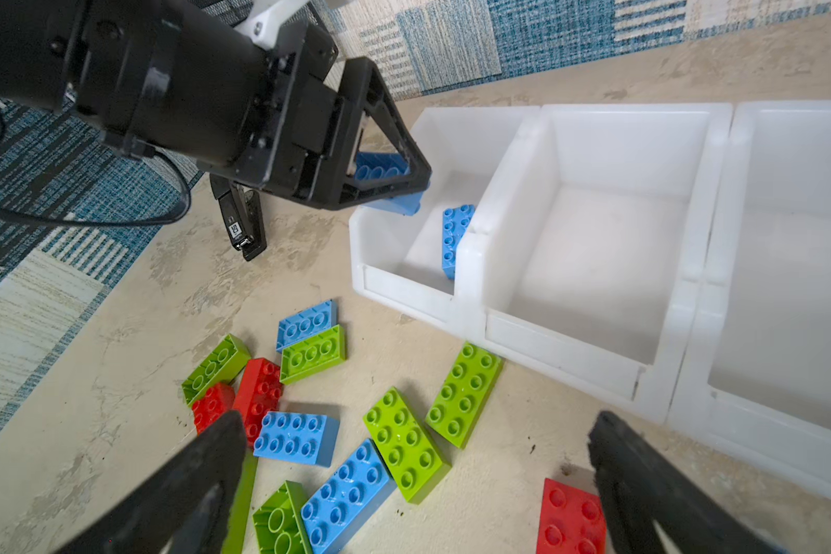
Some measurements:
The gripper must shift which way to line up with the red lego at pixel 571,520, left or right?
Answer: I'm going with right.
The green lego at pixel 419,466 — how far ahead of the fingertips along the approach axis?
Answer: 8cm along the approach axis.
The blue studded plastic brick at pixel 336,511, left of the hand or right of it?
Answer: Should be left.
What's the forward offset of the red lego at pixel 571,520 from the fingertips along the tool axis?
Answer: 4cm.
If the end effector should aim straight at the green lego at pixel 419,466, what in-plane move is needed?
Answer: It needs 0cm to the right and 14cm down.
